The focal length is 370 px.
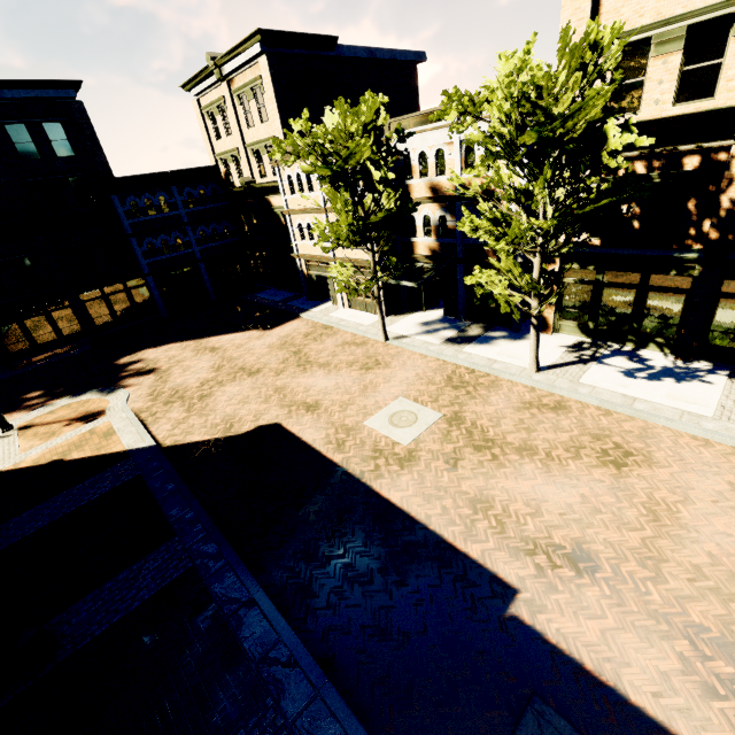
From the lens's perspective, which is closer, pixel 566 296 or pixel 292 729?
pixel 292 729

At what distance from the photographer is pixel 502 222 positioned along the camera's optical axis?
12.6 m

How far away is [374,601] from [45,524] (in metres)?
10.4

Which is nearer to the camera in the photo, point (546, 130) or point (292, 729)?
point (292, 729)

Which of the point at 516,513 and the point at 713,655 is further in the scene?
the point at 516,513

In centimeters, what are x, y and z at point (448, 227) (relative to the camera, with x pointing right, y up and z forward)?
(396, 682, 1797)

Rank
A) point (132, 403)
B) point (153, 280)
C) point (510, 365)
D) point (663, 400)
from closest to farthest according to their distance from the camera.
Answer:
point (663, 400)
point (510, 365)
point (132, 403)
point (153, 280)

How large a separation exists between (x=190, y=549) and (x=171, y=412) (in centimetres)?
806

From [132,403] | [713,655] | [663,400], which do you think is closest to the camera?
[713,655]

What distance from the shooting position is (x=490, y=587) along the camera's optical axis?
25.6 feet

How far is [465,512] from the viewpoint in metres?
9.48

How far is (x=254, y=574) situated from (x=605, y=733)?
7.17 meters

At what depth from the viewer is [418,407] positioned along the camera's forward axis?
542 inches

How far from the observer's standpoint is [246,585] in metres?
8.47

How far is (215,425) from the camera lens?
1468cm

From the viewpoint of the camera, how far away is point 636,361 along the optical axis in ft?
46.2

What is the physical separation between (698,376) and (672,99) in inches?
350

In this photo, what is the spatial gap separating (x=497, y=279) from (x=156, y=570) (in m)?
13.9

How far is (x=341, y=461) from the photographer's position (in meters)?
11.8

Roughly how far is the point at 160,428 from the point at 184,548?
6.93 metres

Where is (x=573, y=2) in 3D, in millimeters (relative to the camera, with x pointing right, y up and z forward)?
(6538, 11565, 11656)

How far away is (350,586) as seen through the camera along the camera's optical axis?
8250 mm

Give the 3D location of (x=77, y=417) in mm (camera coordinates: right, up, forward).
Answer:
(-13106, -2258, 16609)
